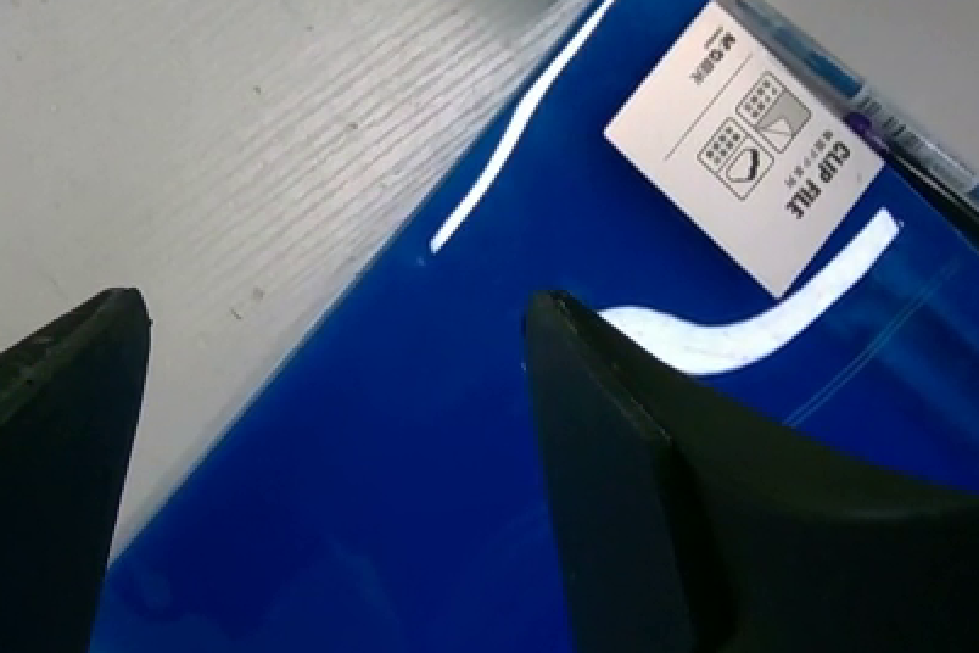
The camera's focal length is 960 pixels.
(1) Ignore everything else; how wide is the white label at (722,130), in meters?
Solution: The real-world width of the white label at (722,130) is close to 0.069 m.
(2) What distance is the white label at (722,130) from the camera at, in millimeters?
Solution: The depth of the white label at (722,130) is 263 mm.
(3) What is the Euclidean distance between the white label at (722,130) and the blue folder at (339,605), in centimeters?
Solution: The distance from the white label at (722,130) to the blue folder at (339,605) is 16.3 cm.
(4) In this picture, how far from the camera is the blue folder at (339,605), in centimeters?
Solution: Seen from the camera, the blue folder at (339,605) lies at a depth of 24.1 cm.
